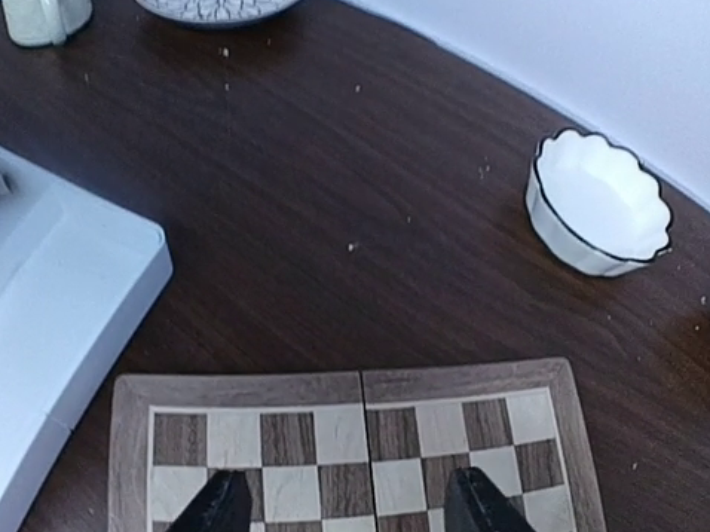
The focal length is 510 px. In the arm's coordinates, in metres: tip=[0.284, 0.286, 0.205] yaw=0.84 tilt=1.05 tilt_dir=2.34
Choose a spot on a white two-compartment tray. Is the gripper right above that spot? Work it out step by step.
White two-compartment tray: at (33, 283)
Going straight down, the gripper lands at: (304, 526)
Gap right in the picture ≈ -0.195 m
Gap up in the picture ≈ 0.140 m
Picture right, in the arm's axes = (cos(yaw), sin(yaw)) = (cos(0.84), sin(0.84)) = (0.667, 0.745)
Picture up, in the arm's axes = (-sin(yaw), cos(yaw)) = (-0.745, 0.667)
Move = gap right × picture right + gap up × picture up = -0.195 × (0.667, 0.745) + 0.140 × (-0.745, 0.667) = (-0.234, -0.052) m
Goal = tip + move = (0.284, 0.286) + (-0.234, -0.052) = (0.050, 0.234) m
Length of the move = √((-0.234)² + (-0.052)²) = 0.240 m
Lined up (within 0.02 m)? 0.240 ≥ 0.02, so no
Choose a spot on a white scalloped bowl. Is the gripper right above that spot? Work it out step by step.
White scalloped bowl: at (597, 211)
Going straight down, the gripper lands at: (304, 526)
Gap right in the picture ≈ 0.255 m
Gap up in the picture ≈ 0.243 m
Picture right, in the arm's axes = (cos(yaw), sin(yaw)) = (cos(0.84), sin(0.84)) = (0.667, 0.745)
Picture up, in the arm's axes = (-sin(yaw), cos(yaw)) = (-0.745, 0.667)
Move = gap right × picture right + gap up × picture up = 0.255 × (0.667, 0.745) + 0.243 × (-0.745, 0.667) = (-0.011, 0.352) m
Goal = tip + move = (0.284, 0.286) + (-0.011, 0.352) = (0.273, 0.638) m
Length of the move = √((-0.011)² + 0.352²) = 0.352 m
Lined up (within 0.02 m)? 0.352 ≥ 0.02, so no
